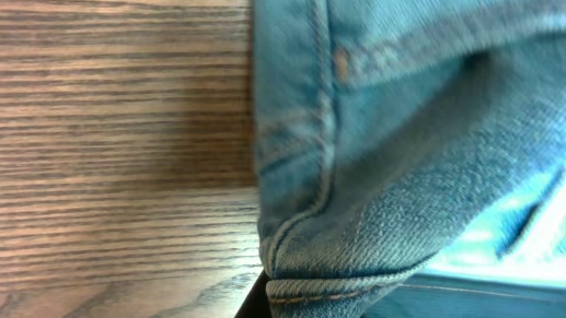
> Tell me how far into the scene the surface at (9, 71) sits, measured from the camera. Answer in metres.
0.110 metres from the camera.
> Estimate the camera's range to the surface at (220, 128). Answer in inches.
Approximately 4.7 inches.
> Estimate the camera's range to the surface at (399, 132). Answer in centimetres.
About 11.8 centimetres.
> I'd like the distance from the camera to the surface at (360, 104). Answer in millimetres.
116 millimetres, roughly.
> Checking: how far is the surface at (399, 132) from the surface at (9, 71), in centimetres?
~12.3 centimetres
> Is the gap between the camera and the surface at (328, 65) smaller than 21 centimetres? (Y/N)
Y
